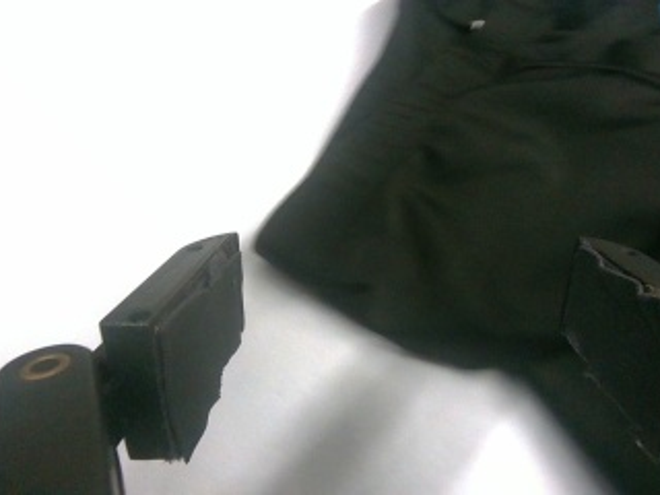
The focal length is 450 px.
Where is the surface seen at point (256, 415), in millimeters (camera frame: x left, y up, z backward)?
(23, -53, -143)

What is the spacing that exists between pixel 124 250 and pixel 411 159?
0.389ft

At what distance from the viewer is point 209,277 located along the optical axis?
8.4cm

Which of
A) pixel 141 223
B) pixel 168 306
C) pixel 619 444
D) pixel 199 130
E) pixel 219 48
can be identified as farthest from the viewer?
pixel 219 48

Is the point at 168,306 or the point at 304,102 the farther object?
the point at 304,102

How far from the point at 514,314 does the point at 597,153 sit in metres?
0.089

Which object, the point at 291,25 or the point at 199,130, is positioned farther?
the point at 291,25

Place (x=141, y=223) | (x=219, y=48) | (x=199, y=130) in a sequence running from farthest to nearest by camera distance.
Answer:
(x=219, y=48) > (x=199, y=130) > (x=141, y=223)

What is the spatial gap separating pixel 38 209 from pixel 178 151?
5.6 cm

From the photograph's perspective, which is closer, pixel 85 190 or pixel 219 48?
pixel 85 190

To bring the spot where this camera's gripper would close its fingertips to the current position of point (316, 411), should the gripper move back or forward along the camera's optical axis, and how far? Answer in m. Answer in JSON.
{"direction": "forward", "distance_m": 0.032}

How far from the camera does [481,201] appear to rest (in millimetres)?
177

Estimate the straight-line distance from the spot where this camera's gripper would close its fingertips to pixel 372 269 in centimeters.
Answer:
5.1

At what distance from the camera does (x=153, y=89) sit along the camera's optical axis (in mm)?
211

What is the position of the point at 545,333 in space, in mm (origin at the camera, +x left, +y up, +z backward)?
(-75, -30, -149)

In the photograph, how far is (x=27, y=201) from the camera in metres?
0.179

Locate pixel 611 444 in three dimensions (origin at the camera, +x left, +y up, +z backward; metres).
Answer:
(-0.087, -0.061, -0.132)

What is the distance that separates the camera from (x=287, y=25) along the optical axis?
0.235 metres

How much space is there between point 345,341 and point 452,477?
5.5cm

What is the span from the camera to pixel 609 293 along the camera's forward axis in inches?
3.08

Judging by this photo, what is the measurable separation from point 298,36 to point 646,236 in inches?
7.36

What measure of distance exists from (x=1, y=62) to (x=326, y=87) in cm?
14.8

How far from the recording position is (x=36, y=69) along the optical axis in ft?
0.701

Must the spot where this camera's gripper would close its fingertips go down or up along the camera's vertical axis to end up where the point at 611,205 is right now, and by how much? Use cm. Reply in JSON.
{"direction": "up", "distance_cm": 2.5}

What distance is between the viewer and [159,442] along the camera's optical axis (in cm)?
7.0

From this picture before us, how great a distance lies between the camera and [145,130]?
0.651 ft

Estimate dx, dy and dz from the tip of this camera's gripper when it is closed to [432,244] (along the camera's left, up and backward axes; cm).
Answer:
(-2.1, 0.9, -5.6)
